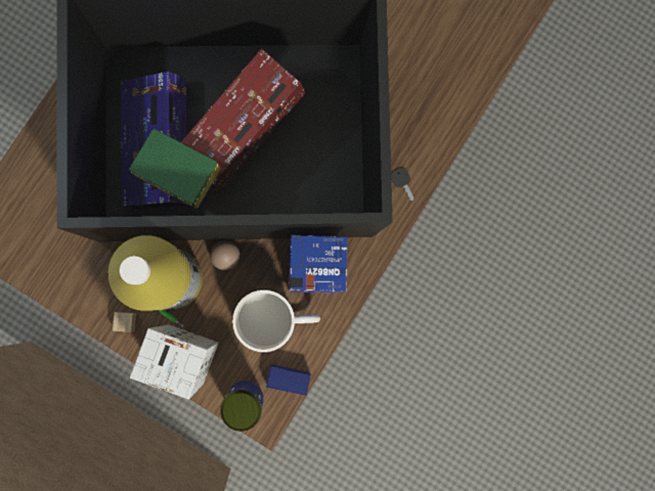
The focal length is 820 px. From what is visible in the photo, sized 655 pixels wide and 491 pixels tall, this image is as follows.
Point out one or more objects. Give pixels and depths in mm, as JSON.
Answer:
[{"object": "mug", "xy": [266, 320], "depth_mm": 1182}, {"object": "box", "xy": [317, 264], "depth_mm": 1003}, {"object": "bottle", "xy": [154, 274], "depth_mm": 902}]

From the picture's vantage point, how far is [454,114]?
1.223m

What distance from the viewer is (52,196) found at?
1.181 m

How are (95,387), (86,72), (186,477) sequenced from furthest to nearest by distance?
(95,387)
(186,477)
(86,72)

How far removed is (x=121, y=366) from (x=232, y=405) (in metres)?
1.034

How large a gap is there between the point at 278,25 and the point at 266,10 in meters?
0.058

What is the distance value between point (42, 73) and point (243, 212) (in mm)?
1102

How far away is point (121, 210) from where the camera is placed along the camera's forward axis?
1.182 metres

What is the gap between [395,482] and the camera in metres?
2.015

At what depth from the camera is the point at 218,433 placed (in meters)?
2.000

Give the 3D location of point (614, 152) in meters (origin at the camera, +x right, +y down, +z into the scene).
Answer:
(0.733, -0.237, 2.105)

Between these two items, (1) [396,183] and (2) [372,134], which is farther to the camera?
(1) [396,183]

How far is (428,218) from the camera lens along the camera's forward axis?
2066 mm

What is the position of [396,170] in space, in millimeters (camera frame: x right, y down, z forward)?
(102, -111, 1209)

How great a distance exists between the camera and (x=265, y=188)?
1196 millimetres

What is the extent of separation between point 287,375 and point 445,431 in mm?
994

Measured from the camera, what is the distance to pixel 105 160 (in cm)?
118.6

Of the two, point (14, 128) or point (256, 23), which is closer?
point (256, 23)
